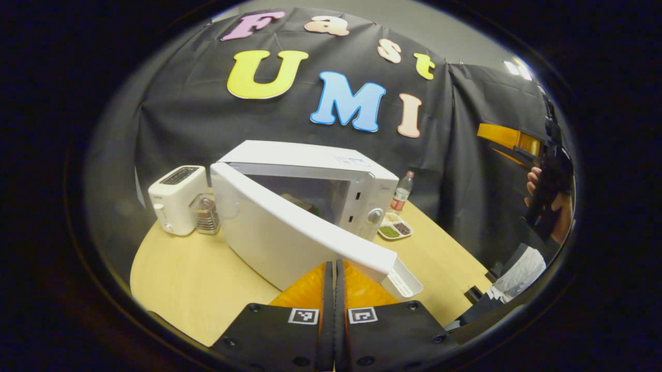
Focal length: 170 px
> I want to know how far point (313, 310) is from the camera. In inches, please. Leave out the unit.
2.6
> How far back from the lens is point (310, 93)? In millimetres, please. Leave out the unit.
625
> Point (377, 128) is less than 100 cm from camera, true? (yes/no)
yes
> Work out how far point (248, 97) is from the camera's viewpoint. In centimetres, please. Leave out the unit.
53.0
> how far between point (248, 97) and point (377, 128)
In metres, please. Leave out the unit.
0.652
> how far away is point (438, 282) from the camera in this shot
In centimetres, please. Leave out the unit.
36.4
